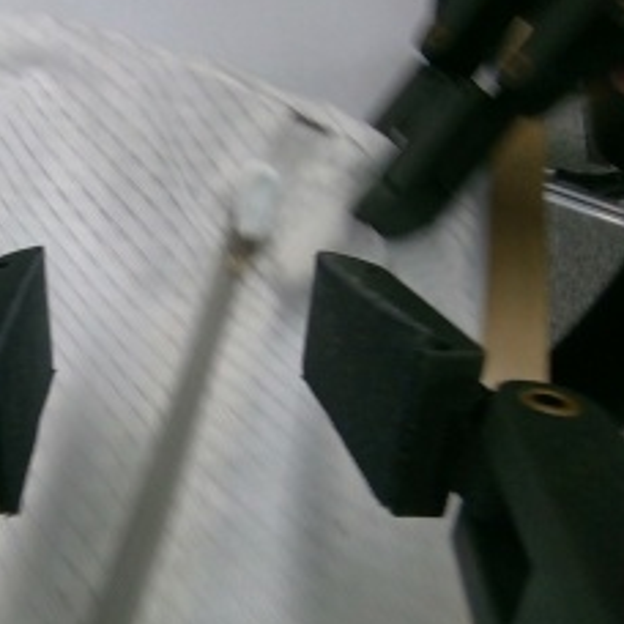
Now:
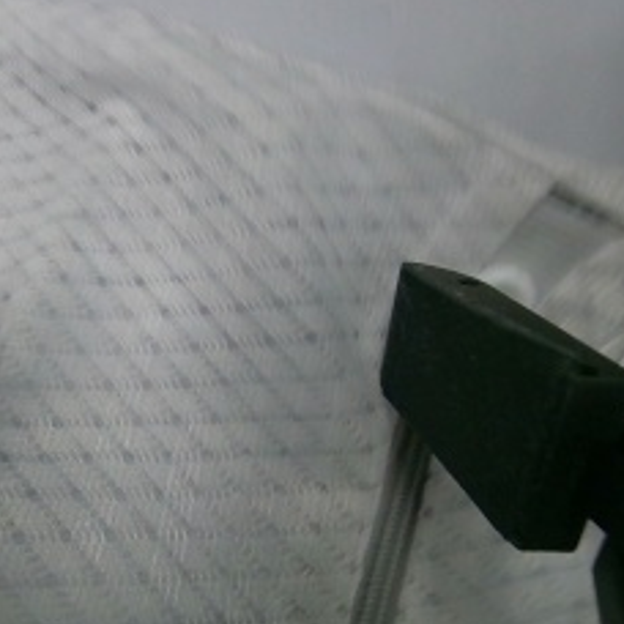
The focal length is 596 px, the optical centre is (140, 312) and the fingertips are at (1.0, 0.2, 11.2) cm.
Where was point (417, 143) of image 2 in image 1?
[218, 91]
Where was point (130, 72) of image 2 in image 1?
[43, 51]
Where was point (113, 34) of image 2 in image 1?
[32, 29]
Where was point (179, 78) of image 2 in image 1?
[74, 53]
